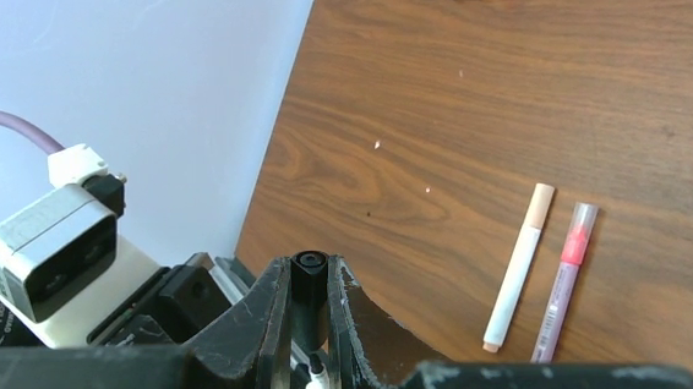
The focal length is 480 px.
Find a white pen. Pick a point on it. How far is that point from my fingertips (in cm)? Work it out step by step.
Where the fingertips would meet: pixel (310, 268), depth ≈ 14.9 cm
White pen: pixel (523, 251), depth ≈ 32.9 cm
Ahead = object depth - fingertip depth = 32.9 - 14.9 = 18.0 cm
Right of the fingertips ≈ 14.5 cm
Down from the fingertips ≈ 1.0 cm
Distance = sqrt(ahead^2 + right^2 + down^2) = sqrt(18.0^2 + 14.5^2 + 1.0^2) = 23.1 cm
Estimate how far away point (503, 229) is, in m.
0.353
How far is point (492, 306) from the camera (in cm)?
35.0
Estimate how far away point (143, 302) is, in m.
0.207
